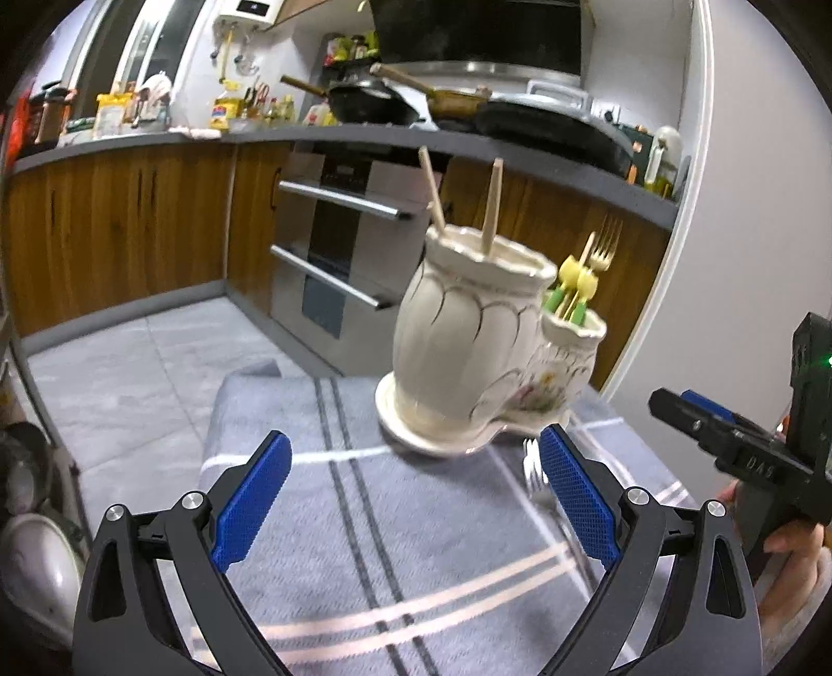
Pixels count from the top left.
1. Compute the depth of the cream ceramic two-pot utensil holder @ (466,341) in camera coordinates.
17.5 centimeters
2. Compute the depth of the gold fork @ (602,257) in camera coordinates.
27.2 centimeters
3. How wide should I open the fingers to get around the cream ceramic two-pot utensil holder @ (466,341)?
8.6 centimeters
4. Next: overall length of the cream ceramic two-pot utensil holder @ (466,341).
15.6 centimeters
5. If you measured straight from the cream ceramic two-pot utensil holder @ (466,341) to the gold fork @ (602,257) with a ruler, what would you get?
20.4 centimeters
